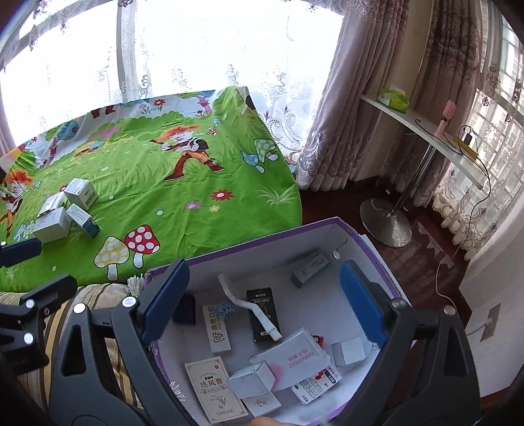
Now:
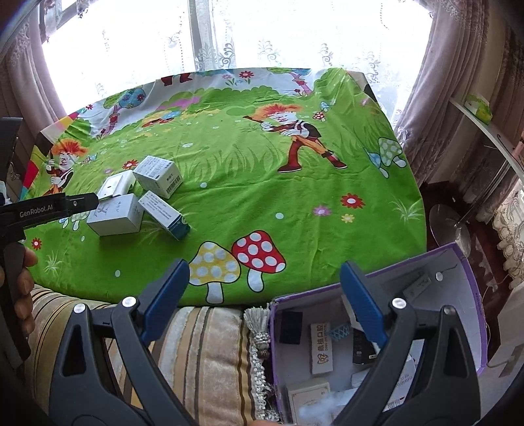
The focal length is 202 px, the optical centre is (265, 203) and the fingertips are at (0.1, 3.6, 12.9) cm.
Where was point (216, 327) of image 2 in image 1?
[109, 292]
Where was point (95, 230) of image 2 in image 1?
[39, 239]
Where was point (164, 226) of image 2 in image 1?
[82, 228]
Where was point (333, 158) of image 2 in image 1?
[213, 164]
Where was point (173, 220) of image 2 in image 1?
[85, 220]
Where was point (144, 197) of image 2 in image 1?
[69, 208]
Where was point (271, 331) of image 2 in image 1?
[145, 295]
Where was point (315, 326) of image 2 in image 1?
[206, 307]
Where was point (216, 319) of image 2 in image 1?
[110, 288]
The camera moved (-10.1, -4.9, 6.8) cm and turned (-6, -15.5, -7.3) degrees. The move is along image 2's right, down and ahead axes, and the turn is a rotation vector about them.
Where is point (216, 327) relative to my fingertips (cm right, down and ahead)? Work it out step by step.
Same point in image 1: (109, 292)
Lens distortion: noticeable, but triangulation still works here
Without the rotation = (109, 292) rotated by (6, 15.5, 7.3) degrees = (179, 243)
Shift in y = 243 - 327 = -84 px
Pixels from centre = 243 - 203 = 40 px
Depth = (focal length * move down - pixels from centre * move ahead) / shift = (202 * (-4.9) - 40 * 6.8) / (-84) = (-989.8 - 272) / (-84) = -1261.8 / (-84) = 15.0 cm
Right of the camera ≈ -4.3 cm
Down from the camera ≈ 10.9 cm
From the fingertips = (right, down, depth) - fingertips = (-4.3, 10.9, 15.0) - (0.1, 3.6, 12.9) = (-4.4, 7.3, 2.1) cm
If I closed now, would that point be between the fingertips? no
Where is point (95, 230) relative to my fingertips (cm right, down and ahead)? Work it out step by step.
Same point in image 1: (39, 239)
Lens distortion: too large to triangulate
Depth by eye ≈ 21.6 cm
Right of the camera ≈ -25.0 cm
Down from the camera ≈ 3.9 cm
From the fingertips = (right, down, depth) - fingertips = (-25.0, 3.9, 21.6) - (0.1, 3.6, 12.9) = (-25.1, 0.3, 8.7) cm
If I closed now, would that point be between the fingertips? no
